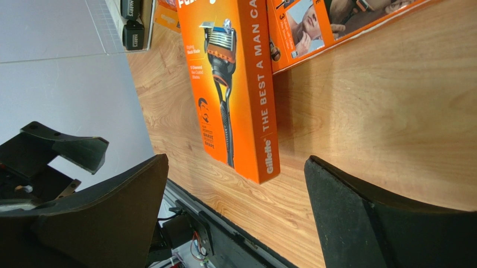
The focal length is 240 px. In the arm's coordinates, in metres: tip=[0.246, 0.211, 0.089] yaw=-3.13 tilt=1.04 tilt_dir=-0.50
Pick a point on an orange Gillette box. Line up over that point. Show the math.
Orange Gillette box: at (224, 26)
Where the gripper would land: (317, 130)
Offset right in the picture ≈ -0.052 m
Offset up in the picture ≈ 0.076 m
Picture right, in the arm's axes = (cos(yaw), sin(yaw)) = (cos(-3.13), sin(-3.13)) = (-1.000, -0.012)
Picture up, in the arm's axes = (-sin(yaw), cos(yaw)) = (0.012, -1.000)
Move = offset right × picture right + offset up × picture up = -0.052 × (-1.000, -0.012) + 0.076 × (0.012, -1.000) = (0.053, -0.075) m
Target = tip + move = (0.246, 0.211) + (0.053, -0.075) = (0.299, 0.136) m
Distance to move = √(0.053² + (-0.075)²) = 0.092 m
Already lined up (within 0.02 m)? 0.092 ≥ 0.02, so no
